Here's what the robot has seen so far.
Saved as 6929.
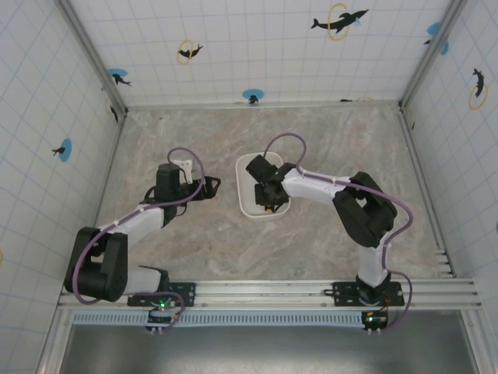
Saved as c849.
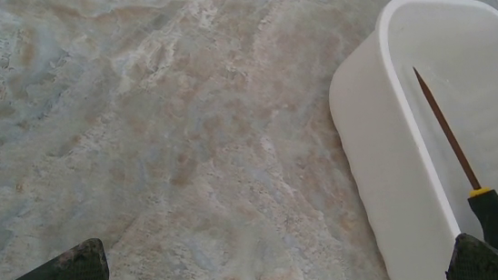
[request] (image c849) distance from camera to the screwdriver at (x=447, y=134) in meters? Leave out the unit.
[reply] 0.26
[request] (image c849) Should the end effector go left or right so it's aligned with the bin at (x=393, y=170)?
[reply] right
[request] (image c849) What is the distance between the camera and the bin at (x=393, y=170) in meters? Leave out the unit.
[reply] 0.18
